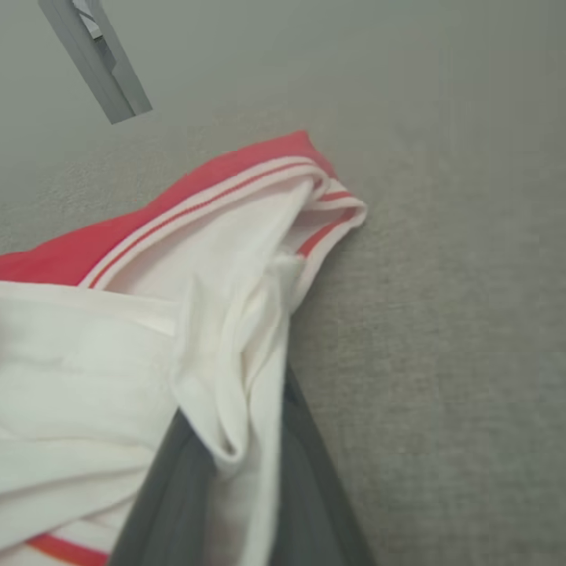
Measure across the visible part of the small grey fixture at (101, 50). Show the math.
Actual span ≈ 7.0 cm
Edges: (76, 65), (119, 40)
Span in pixels = √((119 - 76)² + (65 - 40)²) = 50 px
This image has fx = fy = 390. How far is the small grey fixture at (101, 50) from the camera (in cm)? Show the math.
Distance from the camera = focal length · actual span / span in pixels = 390 · 7.0 / 50 = 54.6 cm
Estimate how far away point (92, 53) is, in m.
0.524
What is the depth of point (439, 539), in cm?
7.4
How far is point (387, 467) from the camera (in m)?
0.084
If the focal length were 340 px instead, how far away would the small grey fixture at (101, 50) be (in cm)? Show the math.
Distance from the camera = focal length · actual span / span in pixels = 340 · 7.0 / 50 = 47.6 cm
